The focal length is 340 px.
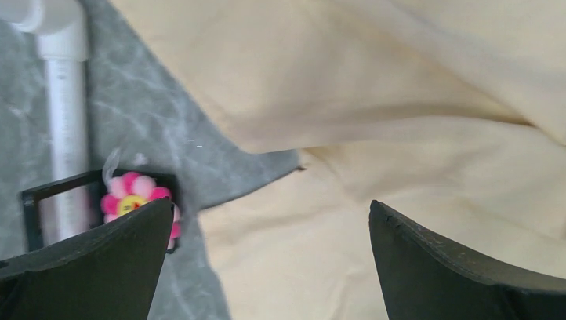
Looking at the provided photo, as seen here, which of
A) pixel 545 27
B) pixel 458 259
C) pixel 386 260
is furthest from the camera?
pixel 545 27

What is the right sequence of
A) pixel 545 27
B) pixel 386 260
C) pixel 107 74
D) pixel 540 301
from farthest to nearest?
1. pixel 107 74
2. pixel 545 27
3. pixel 386 260
4. pixel 540 301

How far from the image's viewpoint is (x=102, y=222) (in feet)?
0.989

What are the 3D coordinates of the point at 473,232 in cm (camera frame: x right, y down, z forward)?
(14.0, 5.3, 24.6)

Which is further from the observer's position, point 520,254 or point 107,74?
point 107,74

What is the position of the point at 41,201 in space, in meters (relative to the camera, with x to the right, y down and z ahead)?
(-0.167, 0.028, 0.231)

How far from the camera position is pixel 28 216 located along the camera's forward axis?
225 mm

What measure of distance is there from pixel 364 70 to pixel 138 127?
0.189m

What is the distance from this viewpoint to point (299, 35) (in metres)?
0.245

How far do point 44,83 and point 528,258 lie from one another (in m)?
0.416

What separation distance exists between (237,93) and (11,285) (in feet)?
0.706

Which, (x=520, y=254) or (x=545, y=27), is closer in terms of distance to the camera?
(x=545, y=27)

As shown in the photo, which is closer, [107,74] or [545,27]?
[545,27]

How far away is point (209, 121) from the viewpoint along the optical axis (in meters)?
0.273

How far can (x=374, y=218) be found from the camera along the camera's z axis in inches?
5.47

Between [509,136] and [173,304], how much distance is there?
30.7 cm

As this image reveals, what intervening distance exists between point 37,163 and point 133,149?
104 millimetres

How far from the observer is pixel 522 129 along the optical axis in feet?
0.706

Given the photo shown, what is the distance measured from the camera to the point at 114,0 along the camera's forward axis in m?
0.267

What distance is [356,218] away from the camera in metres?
0.260

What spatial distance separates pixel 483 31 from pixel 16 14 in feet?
1.005

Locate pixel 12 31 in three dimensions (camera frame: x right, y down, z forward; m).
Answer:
(-0.233, -0.111, 0.292)

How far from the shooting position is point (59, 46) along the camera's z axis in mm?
253
